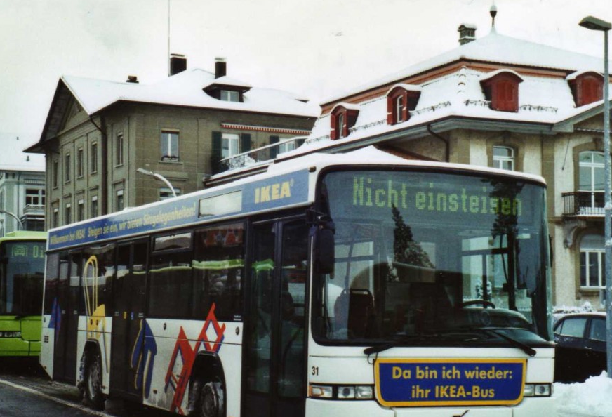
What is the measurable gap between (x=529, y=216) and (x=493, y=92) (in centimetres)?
2976

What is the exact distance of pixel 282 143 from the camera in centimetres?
4942

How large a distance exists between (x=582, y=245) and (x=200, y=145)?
23.4 meters

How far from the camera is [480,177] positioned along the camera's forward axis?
8.83 meters

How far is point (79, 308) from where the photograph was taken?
15.1 meters

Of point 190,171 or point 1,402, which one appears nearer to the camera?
point 1,402

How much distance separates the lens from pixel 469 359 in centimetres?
835

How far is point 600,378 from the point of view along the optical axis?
16652 millimetres

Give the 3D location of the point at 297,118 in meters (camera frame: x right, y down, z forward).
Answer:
(-0.48, -5.27, 59.67)

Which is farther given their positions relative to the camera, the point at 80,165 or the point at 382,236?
the point at 80,165

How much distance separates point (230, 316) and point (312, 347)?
1.98 m

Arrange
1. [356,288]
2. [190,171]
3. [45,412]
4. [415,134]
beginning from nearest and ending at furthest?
[356,288]
[45,412]
[415,134]
[190,171]

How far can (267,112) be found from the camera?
2286 inches

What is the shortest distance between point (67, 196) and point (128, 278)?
52.1m

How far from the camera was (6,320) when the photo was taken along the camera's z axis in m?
21.1

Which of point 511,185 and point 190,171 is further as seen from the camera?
point 190,171

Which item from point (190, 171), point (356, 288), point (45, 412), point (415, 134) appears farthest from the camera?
point (190, 171)

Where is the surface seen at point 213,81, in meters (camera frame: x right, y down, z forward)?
(-5.37, -7.41, 58.82)

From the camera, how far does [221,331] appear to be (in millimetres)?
10196

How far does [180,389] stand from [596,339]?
9.68m

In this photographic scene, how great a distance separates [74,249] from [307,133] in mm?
44071

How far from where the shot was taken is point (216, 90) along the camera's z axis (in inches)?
2289

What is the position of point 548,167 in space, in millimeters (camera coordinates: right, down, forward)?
(9311, -1575, 39135)
